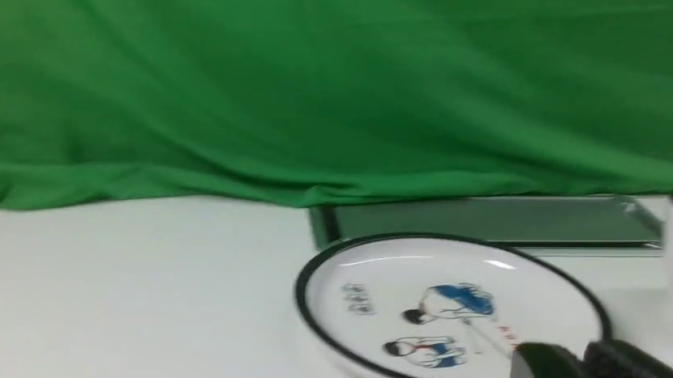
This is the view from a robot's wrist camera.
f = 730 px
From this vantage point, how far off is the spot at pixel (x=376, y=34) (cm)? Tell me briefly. Roughly 63 cm from the viewpoint.
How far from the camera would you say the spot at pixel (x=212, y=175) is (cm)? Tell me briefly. About 65 cm.
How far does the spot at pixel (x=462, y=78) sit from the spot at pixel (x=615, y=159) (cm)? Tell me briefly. About 16 cm apart.
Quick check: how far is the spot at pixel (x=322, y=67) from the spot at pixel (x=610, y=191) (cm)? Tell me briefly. They're about 29 cm apart.
